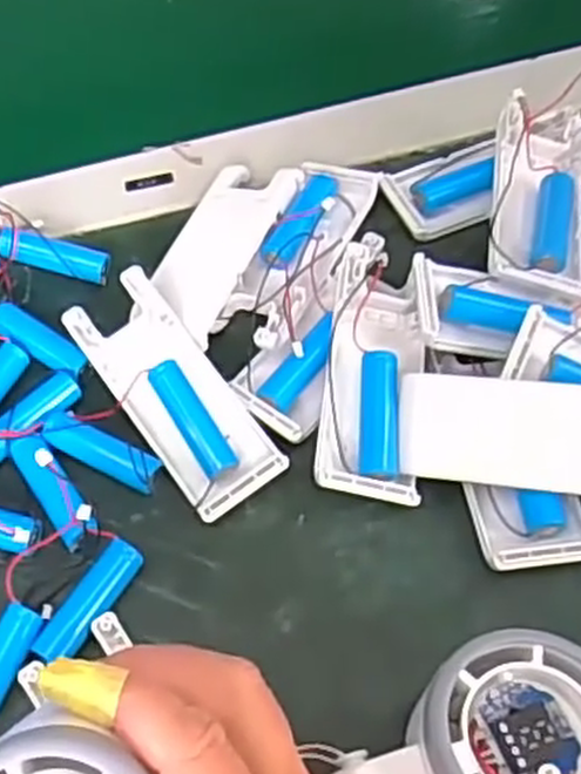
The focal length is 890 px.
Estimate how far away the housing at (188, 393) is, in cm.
35.8
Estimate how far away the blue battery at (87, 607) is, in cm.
32.3
